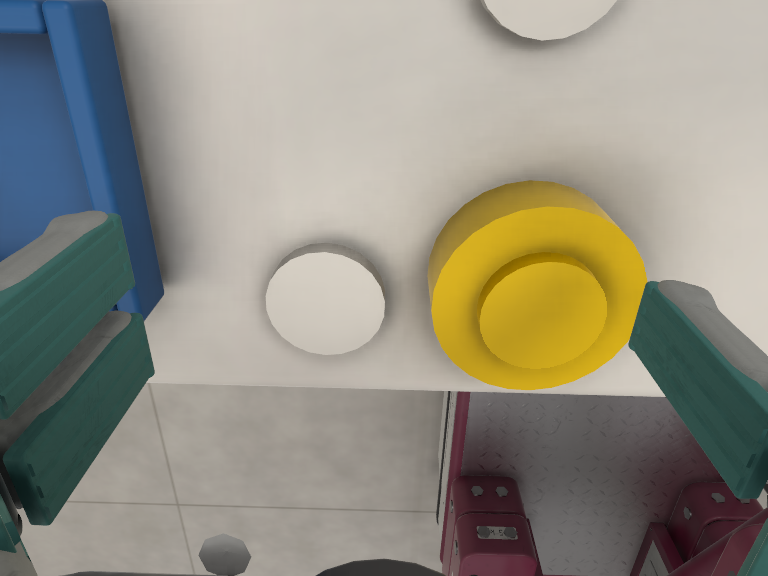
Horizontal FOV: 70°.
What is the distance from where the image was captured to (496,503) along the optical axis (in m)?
0.913

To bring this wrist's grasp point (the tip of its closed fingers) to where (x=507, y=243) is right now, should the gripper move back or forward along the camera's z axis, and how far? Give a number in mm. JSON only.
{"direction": "forward", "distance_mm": 36}

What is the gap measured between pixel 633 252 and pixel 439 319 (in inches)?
2.53

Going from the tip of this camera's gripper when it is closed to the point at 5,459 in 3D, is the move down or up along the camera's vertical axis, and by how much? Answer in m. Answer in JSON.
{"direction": "down", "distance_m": 0.025}

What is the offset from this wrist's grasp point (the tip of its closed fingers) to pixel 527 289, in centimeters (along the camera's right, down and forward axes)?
(4.4, -0.4, 3.6)

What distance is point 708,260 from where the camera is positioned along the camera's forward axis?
19.8 centimetres

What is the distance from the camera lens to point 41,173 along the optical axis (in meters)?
0.183

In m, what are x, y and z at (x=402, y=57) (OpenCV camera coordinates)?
(0.006, -0.070, 0.167)

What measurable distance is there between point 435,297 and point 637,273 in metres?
0.064

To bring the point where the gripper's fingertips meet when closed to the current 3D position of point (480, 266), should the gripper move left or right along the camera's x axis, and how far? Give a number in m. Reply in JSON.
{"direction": "right", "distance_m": 0.030}

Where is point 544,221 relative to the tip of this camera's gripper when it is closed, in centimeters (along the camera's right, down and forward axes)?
(4.8, -2.4, 3.3)

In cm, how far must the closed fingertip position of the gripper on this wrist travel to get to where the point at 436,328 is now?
5.6

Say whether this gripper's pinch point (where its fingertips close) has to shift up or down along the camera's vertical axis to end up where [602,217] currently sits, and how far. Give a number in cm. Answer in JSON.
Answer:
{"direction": "up", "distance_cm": 2.6}

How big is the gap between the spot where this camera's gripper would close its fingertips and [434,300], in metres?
0.049

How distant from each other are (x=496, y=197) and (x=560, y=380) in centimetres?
6.9

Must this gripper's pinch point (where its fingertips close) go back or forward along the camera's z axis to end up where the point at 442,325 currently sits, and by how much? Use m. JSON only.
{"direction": "forward", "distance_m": 0.051}

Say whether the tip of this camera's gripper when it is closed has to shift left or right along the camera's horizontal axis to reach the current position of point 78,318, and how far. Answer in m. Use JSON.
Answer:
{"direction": "left", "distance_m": 0.061}

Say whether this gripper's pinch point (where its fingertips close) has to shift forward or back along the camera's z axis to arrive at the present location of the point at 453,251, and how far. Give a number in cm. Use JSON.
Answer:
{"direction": "forward", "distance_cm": 3.9}

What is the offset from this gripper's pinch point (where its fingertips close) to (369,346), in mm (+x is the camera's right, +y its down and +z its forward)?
(-7, 19, 87)

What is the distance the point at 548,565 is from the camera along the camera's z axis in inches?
42.86
